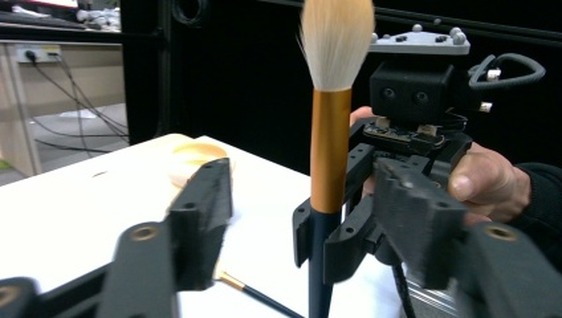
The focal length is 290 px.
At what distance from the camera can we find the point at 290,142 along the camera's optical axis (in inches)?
43.10

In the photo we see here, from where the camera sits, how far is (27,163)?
1428mm

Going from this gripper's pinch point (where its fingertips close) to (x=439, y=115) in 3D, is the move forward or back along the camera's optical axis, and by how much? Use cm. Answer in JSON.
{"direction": "forward", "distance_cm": 5.4}

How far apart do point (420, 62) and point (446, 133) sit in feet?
0.16

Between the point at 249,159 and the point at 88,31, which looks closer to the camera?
the point at 249,159

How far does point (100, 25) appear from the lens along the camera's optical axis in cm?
128.4

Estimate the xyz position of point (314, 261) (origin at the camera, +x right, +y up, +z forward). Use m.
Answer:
(0.014, -0.044, 0.125)

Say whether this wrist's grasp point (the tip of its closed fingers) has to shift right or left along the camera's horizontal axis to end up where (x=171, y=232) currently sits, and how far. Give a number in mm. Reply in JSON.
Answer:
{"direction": "left", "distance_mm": 36}

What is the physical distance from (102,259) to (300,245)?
316 millimetres

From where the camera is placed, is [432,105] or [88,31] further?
[88,31]

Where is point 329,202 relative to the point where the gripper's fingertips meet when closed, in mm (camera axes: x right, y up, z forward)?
(9, -9, 0)

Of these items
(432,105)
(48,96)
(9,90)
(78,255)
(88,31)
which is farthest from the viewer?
(48,96)

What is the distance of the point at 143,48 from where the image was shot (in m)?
1.15

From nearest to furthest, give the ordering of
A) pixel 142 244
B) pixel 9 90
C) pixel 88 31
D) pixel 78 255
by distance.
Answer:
pixel 142 244 < pixel 78 255 < pixel 88 31 < pixel 9 90

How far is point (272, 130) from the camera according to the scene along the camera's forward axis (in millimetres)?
1115

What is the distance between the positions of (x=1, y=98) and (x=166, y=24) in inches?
28.61

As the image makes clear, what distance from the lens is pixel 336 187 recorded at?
0.367 ft

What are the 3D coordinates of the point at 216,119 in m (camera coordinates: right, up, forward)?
(-0.281, 0.172, 1.252)

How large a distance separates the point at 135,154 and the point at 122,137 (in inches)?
44.69

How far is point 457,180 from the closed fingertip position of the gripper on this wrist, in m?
0.10

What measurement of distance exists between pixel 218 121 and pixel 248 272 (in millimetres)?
971

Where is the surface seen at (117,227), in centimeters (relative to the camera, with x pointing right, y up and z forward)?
(-22.2, -9.2, 38.7)

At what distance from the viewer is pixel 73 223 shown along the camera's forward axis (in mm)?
378

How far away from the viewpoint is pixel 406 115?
0.18 meters

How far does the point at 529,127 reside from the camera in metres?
0.79

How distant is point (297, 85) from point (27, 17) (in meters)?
1.09

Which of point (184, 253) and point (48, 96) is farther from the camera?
point (48, 96)
